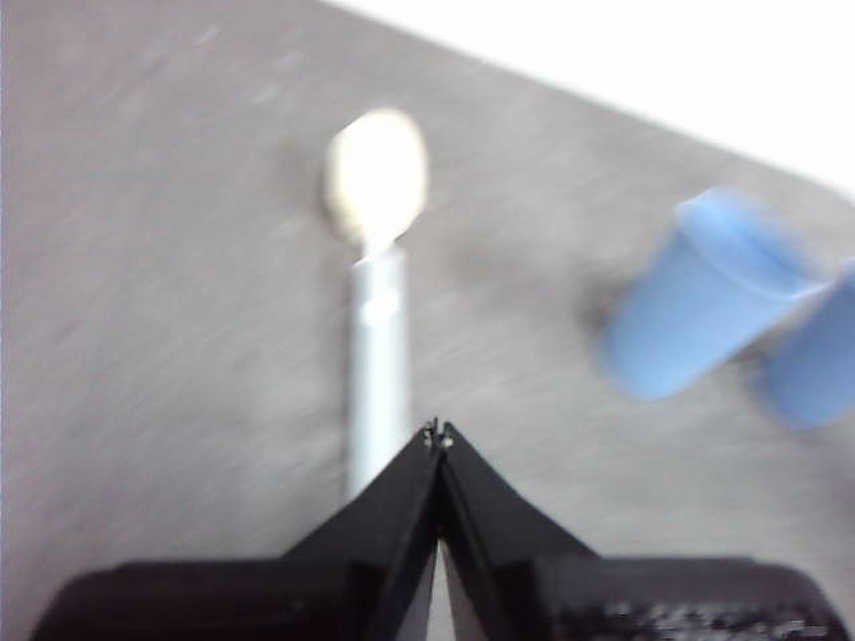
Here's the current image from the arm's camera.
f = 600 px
### Give the handle's coordinates in the camera frame, in centimetres, with axes x forward, y right, z down.
(28.0, -2.6, 4.9)

### In the camera's frame, with x forward, y right, z down, what is the (x, y, z) position of the cup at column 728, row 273 in centimetres?
(31.3, 14.9, -2.5)

